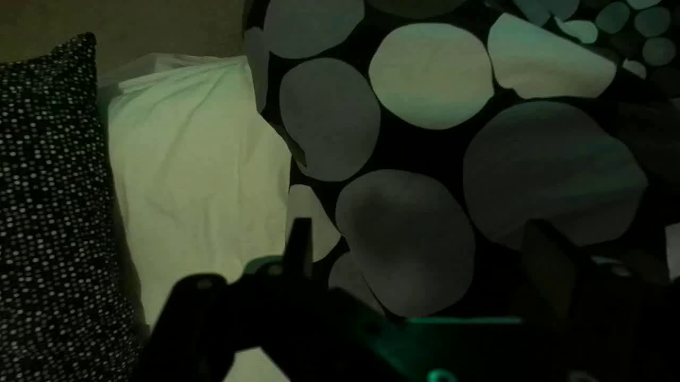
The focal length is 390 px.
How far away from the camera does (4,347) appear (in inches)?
16.09

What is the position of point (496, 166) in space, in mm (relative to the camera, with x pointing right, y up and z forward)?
(110, 19, 281)

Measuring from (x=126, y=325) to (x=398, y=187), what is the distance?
397 millimetres

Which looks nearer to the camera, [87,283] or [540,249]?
[540,249]

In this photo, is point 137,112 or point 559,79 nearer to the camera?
point 559,79

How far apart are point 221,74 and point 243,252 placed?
229 millimetres

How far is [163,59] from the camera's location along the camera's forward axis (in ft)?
1.818

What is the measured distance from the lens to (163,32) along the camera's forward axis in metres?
1.238

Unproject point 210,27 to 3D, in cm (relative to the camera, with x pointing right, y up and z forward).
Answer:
(-40.9, 51.1, 120.4)

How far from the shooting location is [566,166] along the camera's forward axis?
27.3cm

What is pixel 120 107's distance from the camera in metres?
0.501

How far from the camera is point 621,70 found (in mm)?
298

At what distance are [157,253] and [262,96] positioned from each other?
26.6cm

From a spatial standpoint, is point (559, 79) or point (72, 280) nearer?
point (559, 79)

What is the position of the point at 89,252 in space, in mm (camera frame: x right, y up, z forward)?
(-300, -71, 462)

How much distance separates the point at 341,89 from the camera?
12.63 inches

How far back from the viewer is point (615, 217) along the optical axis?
0.269 metres

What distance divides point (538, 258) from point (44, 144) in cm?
51.9

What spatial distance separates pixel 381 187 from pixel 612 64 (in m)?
0.200

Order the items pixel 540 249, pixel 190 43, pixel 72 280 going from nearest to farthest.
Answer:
pixel 540 249 → pixel 72 280 → pixel 190 43

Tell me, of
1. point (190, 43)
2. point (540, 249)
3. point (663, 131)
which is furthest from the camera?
point (190, 43)

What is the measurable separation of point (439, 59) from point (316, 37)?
0.109m

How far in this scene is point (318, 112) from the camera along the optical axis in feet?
1.078
